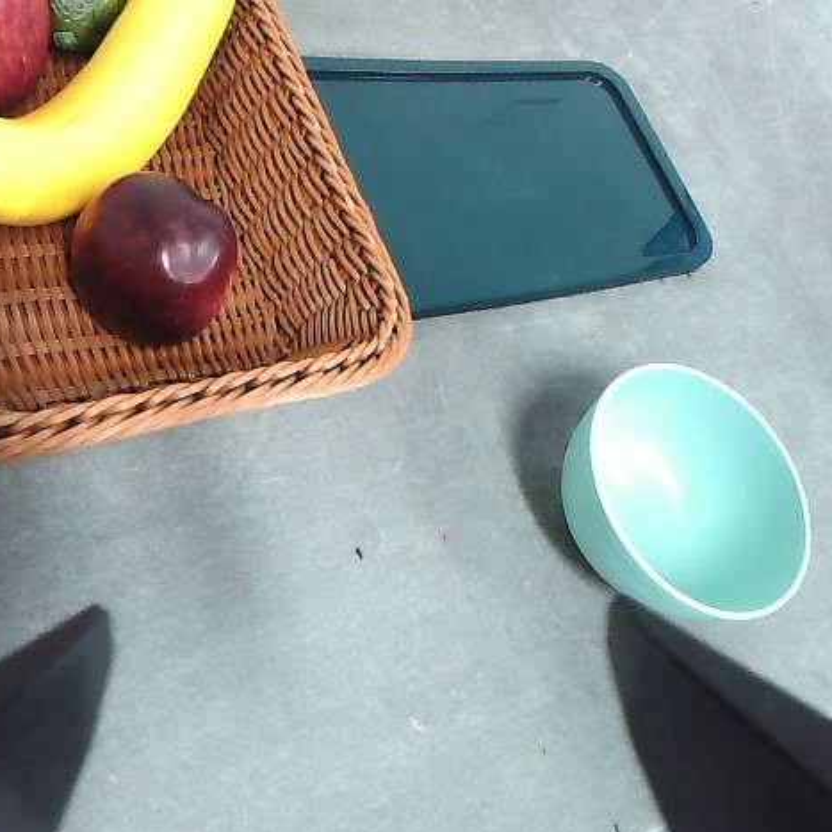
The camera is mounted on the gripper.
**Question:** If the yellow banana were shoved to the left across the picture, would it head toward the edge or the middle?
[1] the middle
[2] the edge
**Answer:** 2

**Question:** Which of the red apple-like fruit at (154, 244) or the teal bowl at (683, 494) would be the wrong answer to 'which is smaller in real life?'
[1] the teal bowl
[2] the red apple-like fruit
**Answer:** 1

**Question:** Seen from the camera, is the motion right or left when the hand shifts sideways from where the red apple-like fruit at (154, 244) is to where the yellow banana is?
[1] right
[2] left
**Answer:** 2

